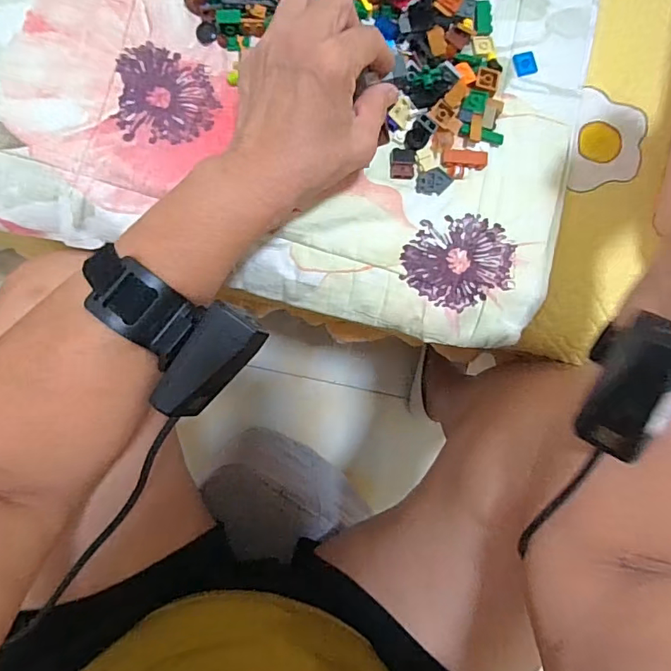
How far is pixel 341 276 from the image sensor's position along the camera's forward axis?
35.3 cm

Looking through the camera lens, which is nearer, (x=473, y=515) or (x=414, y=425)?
(x=473, y=515)

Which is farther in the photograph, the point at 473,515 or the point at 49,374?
the point at 473,515

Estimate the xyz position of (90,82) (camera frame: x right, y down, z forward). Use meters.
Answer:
(-0.165, -0.172, 0.328)

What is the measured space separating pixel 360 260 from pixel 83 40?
9.49 inches

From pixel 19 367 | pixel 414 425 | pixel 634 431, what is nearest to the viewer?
pixel 634 431

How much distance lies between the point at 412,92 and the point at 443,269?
12.7 cm

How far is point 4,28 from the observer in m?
0.32

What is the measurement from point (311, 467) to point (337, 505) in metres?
0.08

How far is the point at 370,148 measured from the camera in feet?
0.96

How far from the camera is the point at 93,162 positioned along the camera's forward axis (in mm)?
326

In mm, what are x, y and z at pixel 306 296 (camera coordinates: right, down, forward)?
(-21, -30, 363)

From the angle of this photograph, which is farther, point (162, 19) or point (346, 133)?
point (162, 19)

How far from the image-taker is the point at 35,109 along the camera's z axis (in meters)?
0.32

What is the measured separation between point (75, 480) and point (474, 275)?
0.28 metres

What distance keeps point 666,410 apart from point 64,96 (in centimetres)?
39.8

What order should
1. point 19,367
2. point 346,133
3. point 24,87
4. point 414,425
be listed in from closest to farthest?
point 19,367, point 346,133, point 24,87, point 414,425

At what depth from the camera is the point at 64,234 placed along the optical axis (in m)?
0.35

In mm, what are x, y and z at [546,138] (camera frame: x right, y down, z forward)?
(158, -148, 350)

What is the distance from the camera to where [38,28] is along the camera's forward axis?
0.33 meters

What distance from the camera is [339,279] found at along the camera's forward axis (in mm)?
355

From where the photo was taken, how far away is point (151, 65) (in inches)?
13.10

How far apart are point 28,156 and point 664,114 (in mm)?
464
